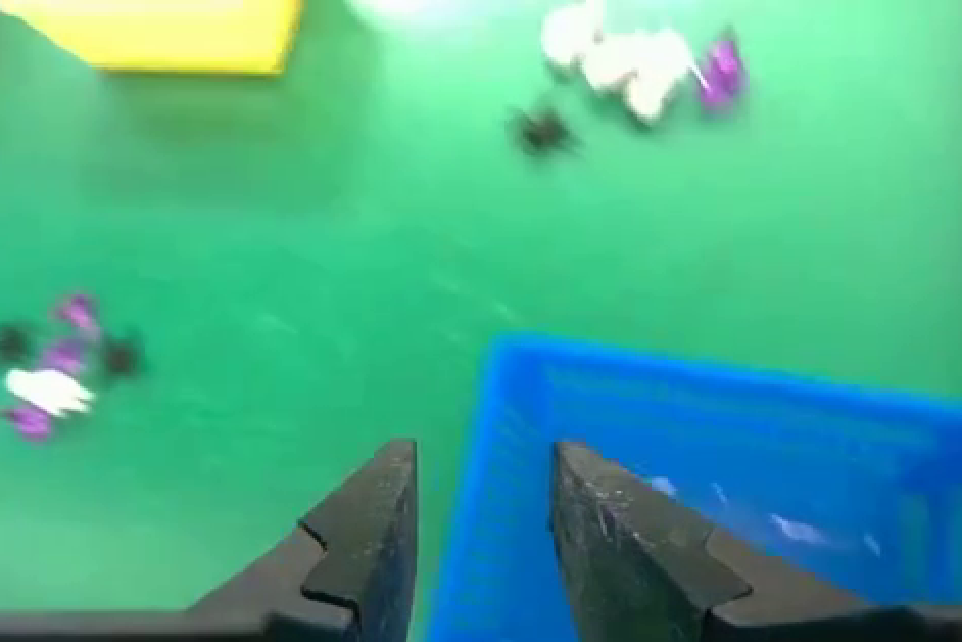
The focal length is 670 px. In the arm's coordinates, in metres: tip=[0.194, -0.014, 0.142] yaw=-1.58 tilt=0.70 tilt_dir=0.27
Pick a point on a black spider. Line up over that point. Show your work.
Black spider: pixel (546, 135)
Where the gripper would land: (556, 535)
Gap right in the picture ≈ 0.004 m
Gap up in the picture ≈ 0.181 m
Picture right, in the arm's axes = (cos(yaw), sin(yaw)) = (cos(-1.58), sin(-1.58)) = (-0.009, -1.000)
Picture up, in the arm's axes = (-sin(yaw), cos(yaw)) = (1.000, -0.009)
Move = gap right * picture right + gap up * picture up = 0.004 * (-0.009, -1.000) + 0.181 * (1.000, -0.009) = (0.181, -0.006) m
Goal = tip + move = (0.194, -0.014) + (0.181, -0.006) = (0.375, -0.020) m
Length of the move = sqrt(0.181^2 + (-0.006)^2) = 0.181 m
Lined up already (within 0.02 m)? 0.181 >= 0.02, so no
